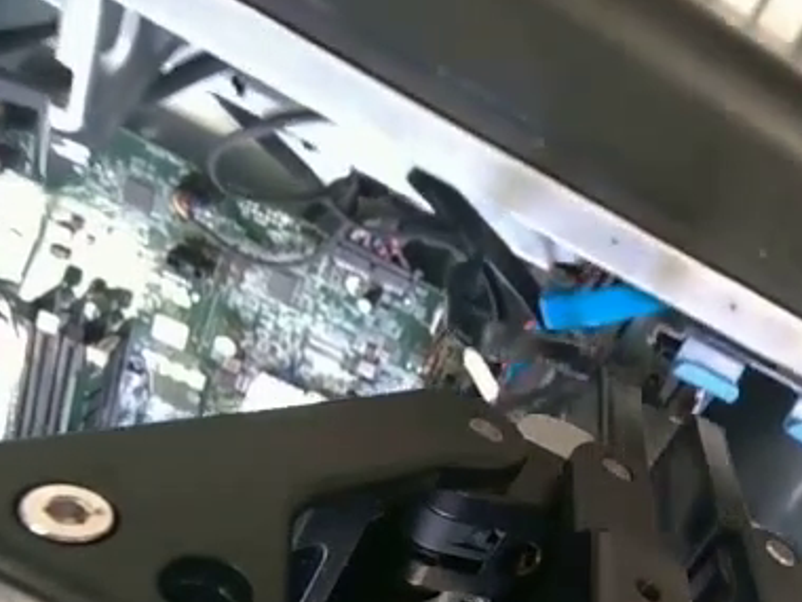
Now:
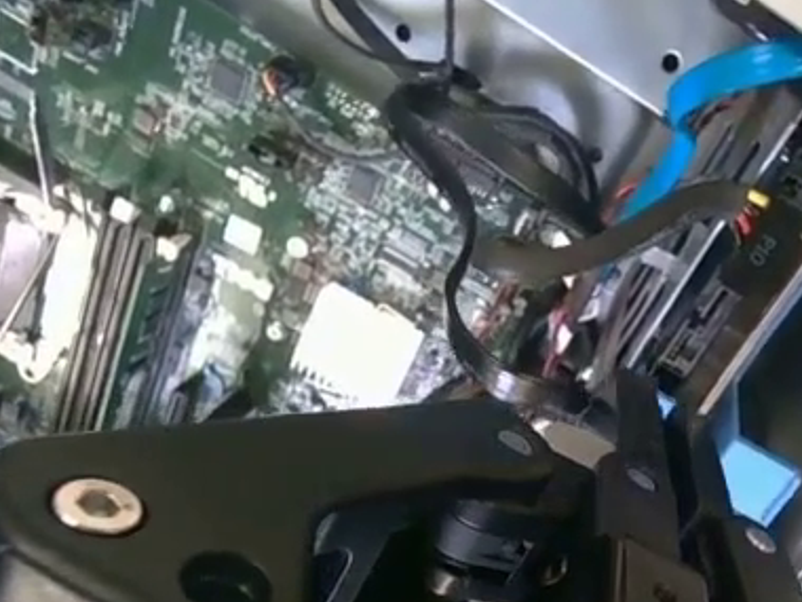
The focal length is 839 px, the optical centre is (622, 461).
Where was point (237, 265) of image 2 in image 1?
[167, 359]
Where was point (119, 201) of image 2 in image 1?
[44, 314]
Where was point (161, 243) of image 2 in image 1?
[90, 351]
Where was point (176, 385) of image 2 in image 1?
hidden
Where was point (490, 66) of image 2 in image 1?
hidden
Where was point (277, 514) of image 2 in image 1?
on the gripper
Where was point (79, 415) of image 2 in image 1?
hidden
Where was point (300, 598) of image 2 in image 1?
on the gripper
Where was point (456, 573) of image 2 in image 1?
on the gripper
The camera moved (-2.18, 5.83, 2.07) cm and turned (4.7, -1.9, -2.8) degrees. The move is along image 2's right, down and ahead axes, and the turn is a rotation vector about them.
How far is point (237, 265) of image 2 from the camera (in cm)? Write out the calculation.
In image 1: (167, 359)
Lens distortion: small
Without the rotation = (167, 359) rotated by (-4.7, 1.9, 2.8) degrees = (209, 409)
Parallax in y = 409 - 265 = 144 px
Pixels from centre = 409 - 461 = -52 px
Depth = (focal length * move down - pixels from centre * move ahead) / parallax = (839 * 5.83 - (-52) * 2.07) / 144 = (4891.37 - (-107.64)) / 144 = 4999.01 / 144 = 34.7 cm
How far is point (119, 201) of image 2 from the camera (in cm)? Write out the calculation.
In image 1: (44, 314)
Lens distortion: small
Without the rotation = (44, 314) rotated by (-4.7, 1.9, 2.8) degrees = (97, 360)
Parallax in y = 360 - 201 = 159 px
Pixels from centre = 360 - 461 = -101 px
Depth = (focal length * move down - pixels from centre * move ahead) / parallax = (839 * 5.83 - (-101) * 2.07) / 159 = (4891.37 - (-209.07)) / 159 = 5100.44 / 159 = 32.1 cm
